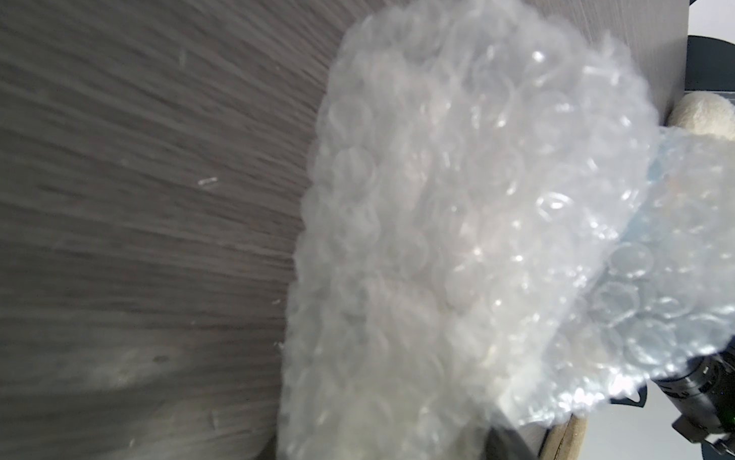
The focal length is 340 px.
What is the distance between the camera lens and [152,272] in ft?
0.251

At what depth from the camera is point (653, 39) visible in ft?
1.031

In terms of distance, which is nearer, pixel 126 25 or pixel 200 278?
pixel 126 25

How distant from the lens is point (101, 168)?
6.6 cm

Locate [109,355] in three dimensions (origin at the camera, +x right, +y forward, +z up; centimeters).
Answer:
(-5.6, 7.5, -2.5)

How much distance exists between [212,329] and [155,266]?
0.022 m

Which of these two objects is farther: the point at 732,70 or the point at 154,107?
the point at 732,70

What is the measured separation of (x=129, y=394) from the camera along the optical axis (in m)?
0.080

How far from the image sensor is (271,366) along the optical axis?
0.348 feet

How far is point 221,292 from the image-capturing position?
0.291 ft

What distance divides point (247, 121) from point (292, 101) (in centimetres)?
1.2

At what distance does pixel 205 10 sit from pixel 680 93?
26.68 inches

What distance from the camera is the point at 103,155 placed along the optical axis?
0.065 m

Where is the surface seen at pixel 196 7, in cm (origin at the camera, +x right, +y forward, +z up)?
(-3.3, 6.8, 4.0)

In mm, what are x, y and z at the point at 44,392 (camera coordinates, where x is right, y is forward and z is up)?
(-64, 69, -30)

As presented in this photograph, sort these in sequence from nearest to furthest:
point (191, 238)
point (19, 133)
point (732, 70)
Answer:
point (19, 133), point (191, 238), point (732, 70)

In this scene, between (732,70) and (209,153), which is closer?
(209,153)

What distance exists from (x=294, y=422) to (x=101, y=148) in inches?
2.66

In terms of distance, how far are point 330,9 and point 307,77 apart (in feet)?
0.054

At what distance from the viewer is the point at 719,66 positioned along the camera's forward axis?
0.443m

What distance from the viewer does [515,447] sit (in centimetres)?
7.7

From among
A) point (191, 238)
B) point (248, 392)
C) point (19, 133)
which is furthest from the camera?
point (248, 392)
